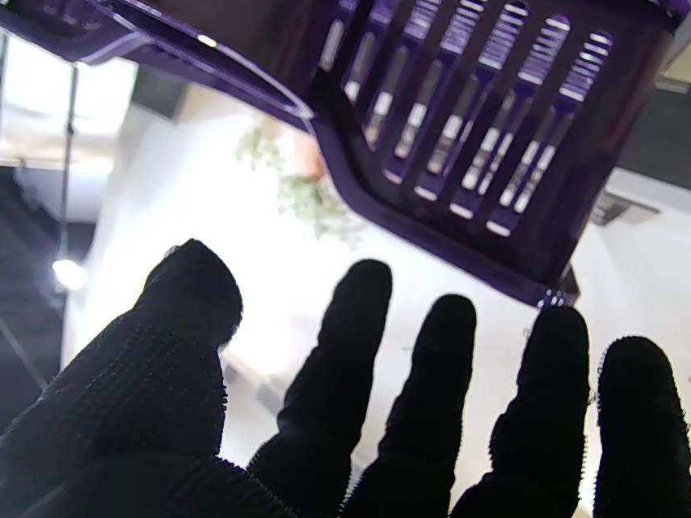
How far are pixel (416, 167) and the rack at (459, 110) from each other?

3.4 centimetres

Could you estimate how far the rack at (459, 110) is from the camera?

21.7 centimetres

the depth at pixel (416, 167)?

22.6 centimetres

